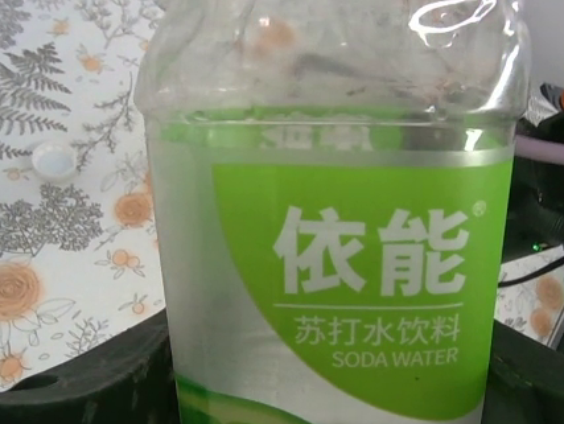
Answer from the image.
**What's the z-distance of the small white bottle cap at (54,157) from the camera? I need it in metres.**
0.41

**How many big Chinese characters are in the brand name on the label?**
Two

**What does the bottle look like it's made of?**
It seems to be made of clear plastic.

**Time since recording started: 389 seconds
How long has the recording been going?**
389 seconds

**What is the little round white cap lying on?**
The flower-patterned surface

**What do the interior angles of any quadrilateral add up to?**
They add up to 360 degrees.

